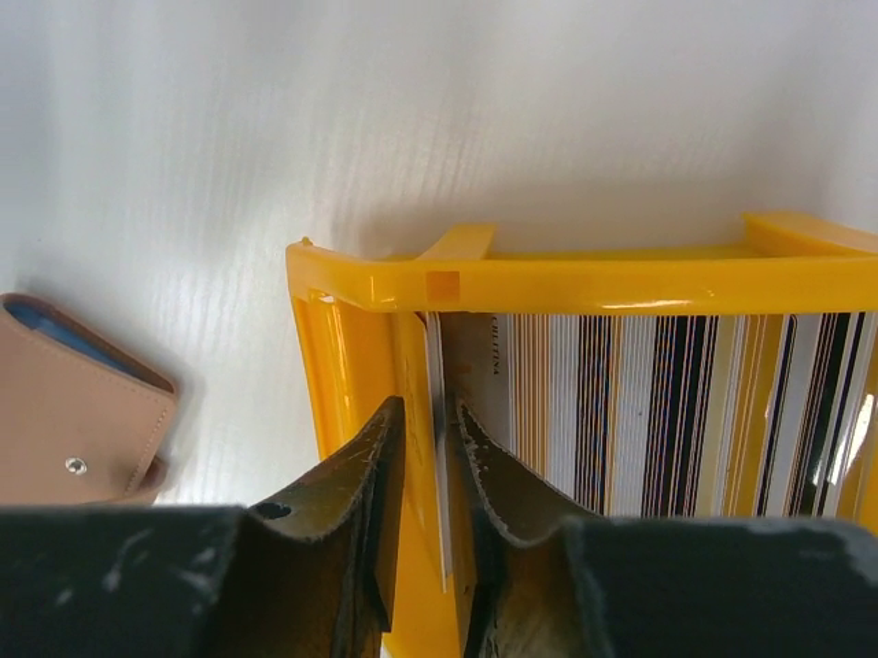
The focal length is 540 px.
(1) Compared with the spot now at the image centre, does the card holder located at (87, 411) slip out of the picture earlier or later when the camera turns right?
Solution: Earlier
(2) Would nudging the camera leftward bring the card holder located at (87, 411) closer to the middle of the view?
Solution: Yes
